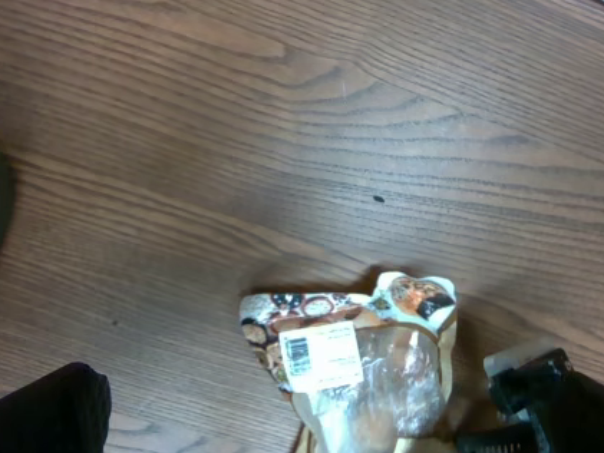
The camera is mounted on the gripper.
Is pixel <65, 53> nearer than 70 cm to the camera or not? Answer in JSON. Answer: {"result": true}
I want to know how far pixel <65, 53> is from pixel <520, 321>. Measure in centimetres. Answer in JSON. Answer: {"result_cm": 37.5}
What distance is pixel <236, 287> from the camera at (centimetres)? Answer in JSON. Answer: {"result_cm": 33.5}
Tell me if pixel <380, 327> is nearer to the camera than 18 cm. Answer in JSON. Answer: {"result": false}
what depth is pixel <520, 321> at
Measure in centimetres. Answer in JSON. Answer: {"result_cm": 35.0}
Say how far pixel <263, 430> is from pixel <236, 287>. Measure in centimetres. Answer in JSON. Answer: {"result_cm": 11.2}
